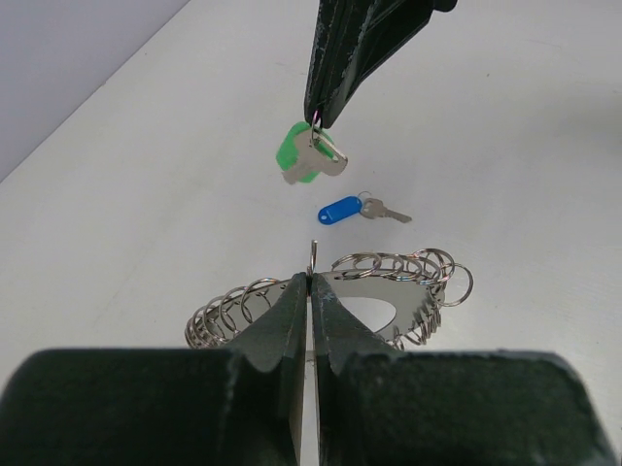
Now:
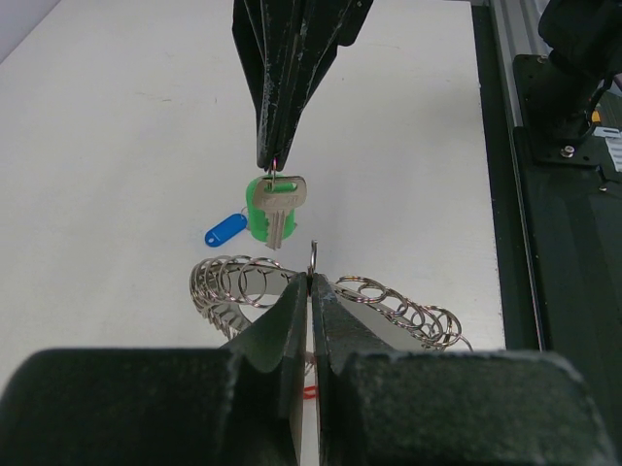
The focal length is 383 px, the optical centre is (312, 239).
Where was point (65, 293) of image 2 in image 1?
[187, 240]
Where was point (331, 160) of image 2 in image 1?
[459, 159]
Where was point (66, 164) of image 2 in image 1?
[205, 122]
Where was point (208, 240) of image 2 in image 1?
[321, 217]
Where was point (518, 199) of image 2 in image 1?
out of view
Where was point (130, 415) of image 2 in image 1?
on the gripper
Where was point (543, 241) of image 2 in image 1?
out of view
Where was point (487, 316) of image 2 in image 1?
[608, 364]
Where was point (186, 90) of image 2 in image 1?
hidden
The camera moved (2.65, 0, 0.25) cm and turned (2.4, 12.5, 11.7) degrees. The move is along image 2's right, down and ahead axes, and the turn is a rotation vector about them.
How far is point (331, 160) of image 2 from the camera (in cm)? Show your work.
In image 1: (459, 159)
Lens distortion: small
With the camera's turn undone = (459, 159) rotated by (-2.4, -12.5, -11.7) degrees = (353, 161)
Parallax in x = 353 - 331 = 22 px
Pixels from centre = 353 - 312 = 41 px
Depth = (focal length · move right - pixels from centre · move ahead) / parallax = (383 · 2.65 - 41 · 0.25) / 22 = (1014.95 - 10.25) / 22 = 1004.7 / 22 = 45.7 cm
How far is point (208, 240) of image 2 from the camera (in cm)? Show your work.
In image 1: (321, 217)
Lens distortion: small
With the camera's turn undone = (321, 217) rotated by (-2.4, -12.5, -11.7) degrees = (234, 240)
Parallax in x = 234 - 208 = 26 px
Pixels from centre = 234 - 312 = -78 px
Depth = (focal length · move right - pixels from centre · move ahead) / parallax = (383 · 2.65 - (-78) · 0.25) / 26 = (1014.95 - (-19.5)) / 26 = 1034.45 / 26 = 39.8 cm
